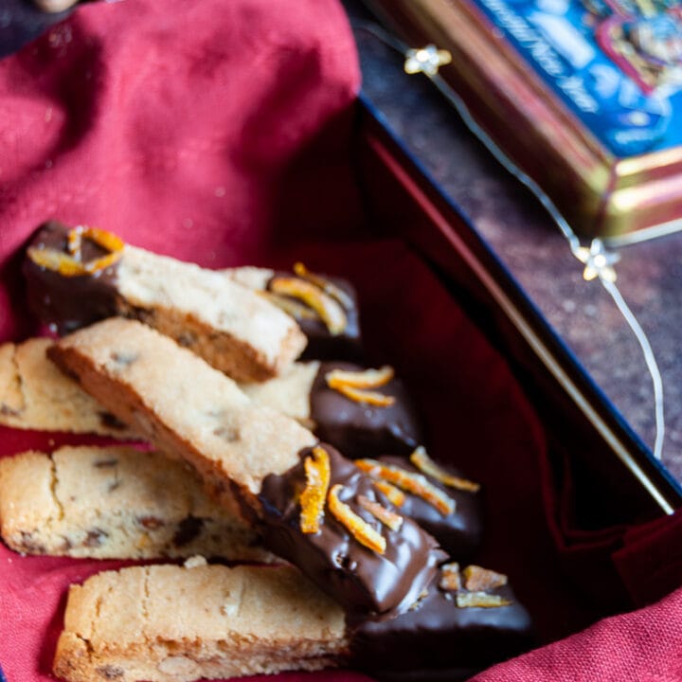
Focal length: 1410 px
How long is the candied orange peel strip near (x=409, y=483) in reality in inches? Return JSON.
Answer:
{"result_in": 1.0}
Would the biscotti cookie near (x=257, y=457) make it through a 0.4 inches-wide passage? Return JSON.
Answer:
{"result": false}
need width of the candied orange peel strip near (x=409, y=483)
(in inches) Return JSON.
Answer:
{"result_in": 0.2}
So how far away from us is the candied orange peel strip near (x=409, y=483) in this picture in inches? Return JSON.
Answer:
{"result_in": 13.1}
